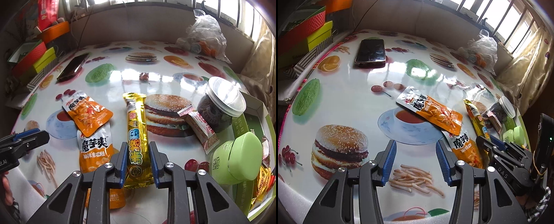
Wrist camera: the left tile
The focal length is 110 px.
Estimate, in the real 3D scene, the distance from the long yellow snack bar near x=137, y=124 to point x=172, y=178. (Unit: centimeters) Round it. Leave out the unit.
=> 7
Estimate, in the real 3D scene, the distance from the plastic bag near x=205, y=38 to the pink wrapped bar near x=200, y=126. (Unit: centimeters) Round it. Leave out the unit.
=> 38
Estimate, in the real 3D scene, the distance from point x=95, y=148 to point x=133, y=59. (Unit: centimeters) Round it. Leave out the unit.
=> 26
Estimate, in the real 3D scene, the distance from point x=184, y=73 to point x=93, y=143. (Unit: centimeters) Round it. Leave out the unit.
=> 24
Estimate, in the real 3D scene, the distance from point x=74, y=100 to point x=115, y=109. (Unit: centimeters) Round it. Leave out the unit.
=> 9
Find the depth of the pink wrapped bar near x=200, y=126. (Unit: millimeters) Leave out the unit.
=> 123
